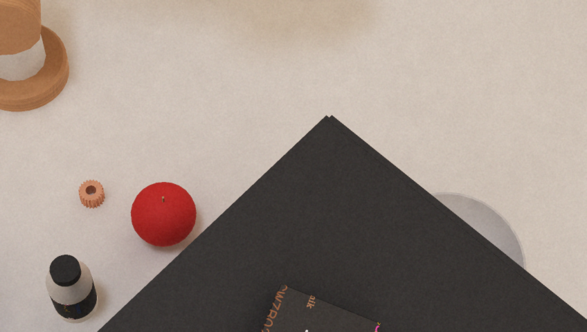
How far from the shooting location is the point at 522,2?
4.006ft

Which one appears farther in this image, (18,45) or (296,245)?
(18,45)

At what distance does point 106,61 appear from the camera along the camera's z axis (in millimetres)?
1085

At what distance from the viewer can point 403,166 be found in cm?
106.4

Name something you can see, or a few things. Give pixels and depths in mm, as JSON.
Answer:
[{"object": "gear", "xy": [89, 189], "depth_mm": 984}, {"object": "bottle", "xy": [71, 289], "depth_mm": 843}]

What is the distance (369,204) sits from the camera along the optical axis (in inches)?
27.28

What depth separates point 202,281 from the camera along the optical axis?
25.32 inches

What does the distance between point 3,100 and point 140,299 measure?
1.578 feet

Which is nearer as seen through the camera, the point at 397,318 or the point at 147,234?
the point at 397,318

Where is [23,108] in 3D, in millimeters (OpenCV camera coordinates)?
(-337, -71, 1026)

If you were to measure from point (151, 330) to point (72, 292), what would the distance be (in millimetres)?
256

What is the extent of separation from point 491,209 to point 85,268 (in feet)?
1.582

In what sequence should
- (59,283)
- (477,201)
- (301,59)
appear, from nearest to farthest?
(59,283), (477,201), (301,59)

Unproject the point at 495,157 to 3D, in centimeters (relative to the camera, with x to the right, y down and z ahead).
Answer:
(26.6, -1.1, 108.8)

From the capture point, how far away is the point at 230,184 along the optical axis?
102.2 centimetres

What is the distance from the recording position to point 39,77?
1.021 m

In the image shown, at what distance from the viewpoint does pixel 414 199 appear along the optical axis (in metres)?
0.700

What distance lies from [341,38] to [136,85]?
11.50 inches
